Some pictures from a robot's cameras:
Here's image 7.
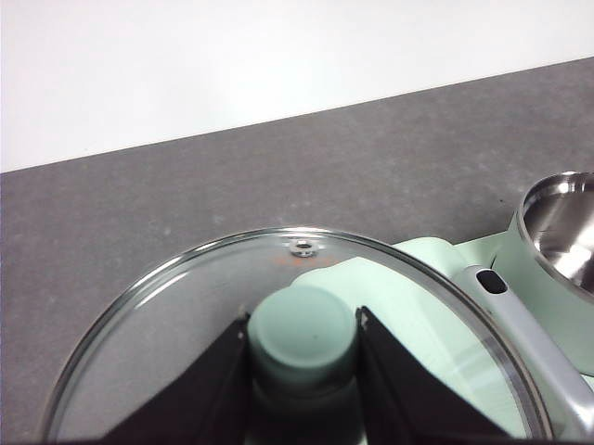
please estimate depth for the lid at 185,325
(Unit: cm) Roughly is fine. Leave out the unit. 16
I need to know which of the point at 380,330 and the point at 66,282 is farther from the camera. point at 66,282
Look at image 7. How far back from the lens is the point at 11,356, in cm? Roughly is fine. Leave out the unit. 42
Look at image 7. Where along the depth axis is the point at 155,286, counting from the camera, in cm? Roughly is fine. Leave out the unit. 17
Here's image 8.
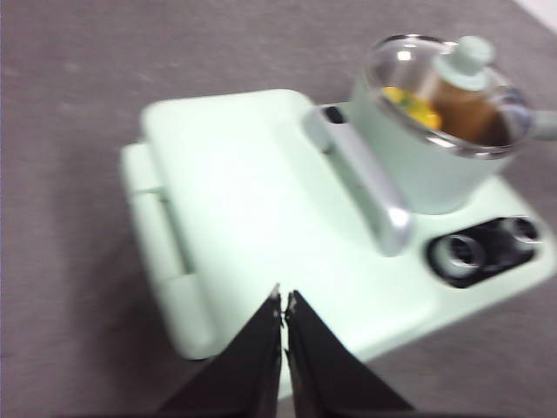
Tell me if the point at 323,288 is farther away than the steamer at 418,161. no
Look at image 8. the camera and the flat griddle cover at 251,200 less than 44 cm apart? yes
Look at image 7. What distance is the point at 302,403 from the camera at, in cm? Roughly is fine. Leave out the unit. 10
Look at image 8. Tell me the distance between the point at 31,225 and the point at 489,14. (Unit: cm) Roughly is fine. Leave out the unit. 94
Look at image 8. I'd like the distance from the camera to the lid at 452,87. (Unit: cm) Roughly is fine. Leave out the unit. 35
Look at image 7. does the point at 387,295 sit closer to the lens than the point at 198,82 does yes
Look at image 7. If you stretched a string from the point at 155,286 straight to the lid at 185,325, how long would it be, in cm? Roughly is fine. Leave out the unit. 2
